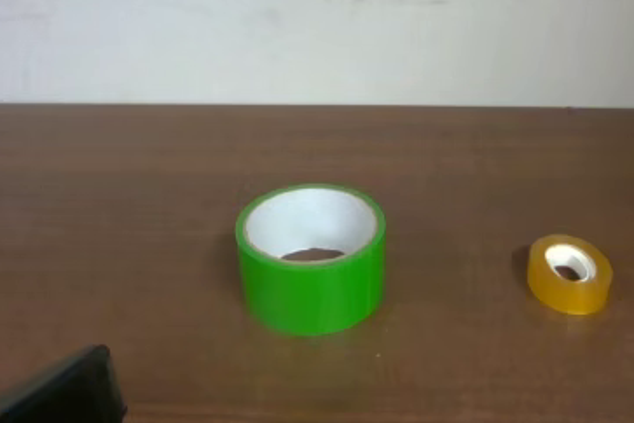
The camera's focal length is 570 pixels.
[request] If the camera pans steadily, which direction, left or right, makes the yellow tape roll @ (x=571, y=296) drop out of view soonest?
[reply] Left.
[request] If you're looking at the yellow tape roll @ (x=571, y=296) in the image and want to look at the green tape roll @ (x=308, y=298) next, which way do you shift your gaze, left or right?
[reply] Left.
